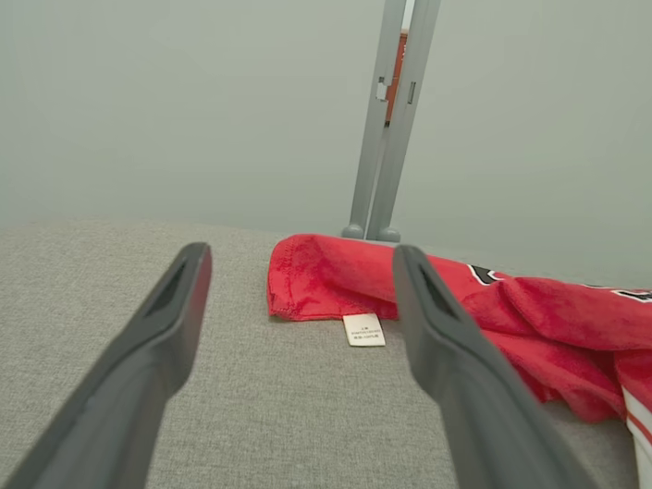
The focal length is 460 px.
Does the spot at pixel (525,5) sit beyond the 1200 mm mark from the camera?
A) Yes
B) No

B

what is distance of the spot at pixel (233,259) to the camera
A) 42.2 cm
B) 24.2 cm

A

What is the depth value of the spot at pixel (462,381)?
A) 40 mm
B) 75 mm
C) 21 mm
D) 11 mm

B

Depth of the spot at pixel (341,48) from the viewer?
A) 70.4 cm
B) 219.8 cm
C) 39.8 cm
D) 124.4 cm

A

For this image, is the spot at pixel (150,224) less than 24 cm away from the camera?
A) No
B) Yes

A

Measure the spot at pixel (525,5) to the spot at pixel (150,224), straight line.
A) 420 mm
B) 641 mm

B

